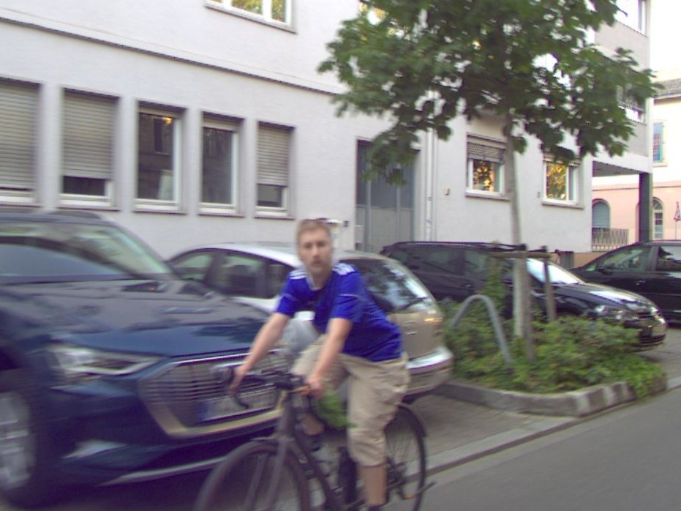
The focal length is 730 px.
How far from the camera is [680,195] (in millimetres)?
39093

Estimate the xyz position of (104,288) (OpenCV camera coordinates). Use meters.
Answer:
(-1.45, 0.20, 4.32)

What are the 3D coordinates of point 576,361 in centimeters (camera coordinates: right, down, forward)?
(229, 101, 789)

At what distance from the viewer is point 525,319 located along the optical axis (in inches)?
345

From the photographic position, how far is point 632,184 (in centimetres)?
4040

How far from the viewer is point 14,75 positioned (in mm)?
9543

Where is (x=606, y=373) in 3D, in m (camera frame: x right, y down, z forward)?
(2.58, 1.12, 7.90)

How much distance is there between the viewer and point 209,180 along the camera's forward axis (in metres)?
13.7

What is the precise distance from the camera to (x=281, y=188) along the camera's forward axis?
14270mm

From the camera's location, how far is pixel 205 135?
1377cm

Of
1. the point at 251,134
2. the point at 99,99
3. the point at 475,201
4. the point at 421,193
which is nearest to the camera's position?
the point at 99,99

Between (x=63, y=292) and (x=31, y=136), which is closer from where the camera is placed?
(x=63, y=292)

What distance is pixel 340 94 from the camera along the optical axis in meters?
7.32

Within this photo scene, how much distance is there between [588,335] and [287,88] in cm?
763

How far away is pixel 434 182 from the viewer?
17775 mm

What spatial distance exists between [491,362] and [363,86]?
2969mm

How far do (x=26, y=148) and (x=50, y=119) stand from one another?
53 cm

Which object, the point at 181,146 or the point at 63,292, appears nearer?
the point at 63,292

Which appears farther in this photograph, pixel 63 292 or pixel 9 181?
pixel 9 181

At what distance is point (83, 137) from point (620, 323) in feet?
24.7

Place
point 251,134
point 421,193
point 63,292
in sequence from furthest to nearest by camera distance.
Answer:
1. point 421,193
2. point 251,134
3. point 63,292

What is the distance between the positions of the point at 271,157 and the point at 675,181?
101 ft

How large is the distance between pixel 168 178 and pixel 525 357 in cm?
661
